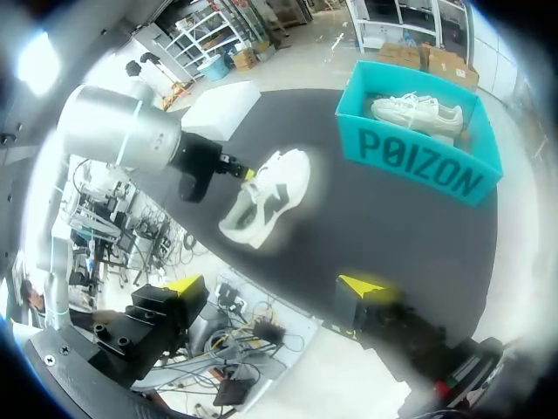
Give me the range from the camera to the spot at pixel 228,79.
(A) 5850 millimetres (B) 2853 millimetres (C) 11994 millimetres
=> (B) 2853 millimetres
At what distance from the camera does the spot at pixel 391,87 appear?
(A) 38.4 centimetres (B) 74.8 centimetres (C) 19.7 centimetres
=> (A) 38.4 centimetres
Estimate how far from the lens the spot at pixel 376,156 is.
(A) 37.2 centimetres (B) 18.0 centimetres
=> (A) 37.2 centimetres
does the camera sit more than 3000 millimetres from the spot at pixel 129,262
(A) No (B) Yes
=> (A) No
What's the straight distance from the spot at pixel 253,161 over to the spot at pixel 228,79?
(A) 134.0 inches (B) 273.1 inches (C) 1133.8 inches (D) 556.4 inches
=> (A) 134.0 inches
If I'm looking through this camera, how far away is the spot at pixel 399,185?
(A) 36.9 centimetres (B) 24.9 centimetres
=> (A) 36.9 centimetres
